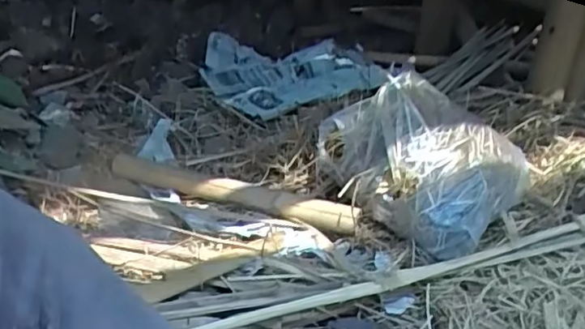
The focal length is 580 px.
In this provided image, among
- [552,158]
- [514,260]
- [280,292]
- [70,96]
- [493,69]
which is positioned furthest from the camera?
[493,69]

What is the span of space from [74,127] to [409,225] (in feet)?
2.438

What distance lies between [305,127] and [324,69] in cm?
39.5

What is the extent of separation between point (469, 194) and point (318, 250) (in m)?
0.241

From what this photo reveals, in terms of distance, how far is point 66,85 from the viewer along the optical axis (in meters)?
1.361

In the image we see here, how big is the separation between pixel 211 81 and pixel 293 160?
1.666 feet

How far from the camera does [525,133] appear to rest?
1153mm

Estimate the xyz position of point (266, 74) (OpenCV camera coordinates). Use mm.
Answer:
(-64, -224, 1463)

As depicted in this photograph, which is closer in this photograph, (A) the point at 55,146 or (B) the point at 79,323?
(B) the point at 79,323

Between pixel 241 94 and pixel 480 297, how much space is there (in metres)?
0.741

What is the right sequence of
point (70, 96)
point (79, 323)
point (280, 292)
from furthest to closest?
point (70, 96) > point (280, 292) > point (79, 323)

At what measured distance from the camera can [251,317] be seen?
2.351 feet

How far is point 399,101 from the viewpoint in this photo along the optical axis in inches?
35.14

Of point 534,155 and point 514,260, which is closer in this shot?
point 514,260

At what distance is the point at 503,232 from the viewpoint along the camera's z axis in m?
0.943

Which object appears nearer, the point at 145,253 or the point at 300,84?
the point at 145,253

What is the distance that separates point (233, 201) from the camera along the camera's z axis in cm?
98.0

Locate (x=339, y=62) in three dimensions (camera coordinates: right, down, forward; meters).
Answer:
(0.117, -0.251, 1.443)

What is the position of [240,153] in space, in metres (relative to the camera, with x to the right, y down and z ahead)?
(-0.101, -0.021, 1.127)

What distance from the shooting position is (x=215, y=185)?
980 mm

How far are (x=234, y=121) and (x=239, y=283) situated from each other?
0.495m

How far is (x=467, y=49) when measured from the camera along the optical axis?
155.7 centimetres

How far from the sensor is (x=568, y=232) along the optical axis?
2.950ft
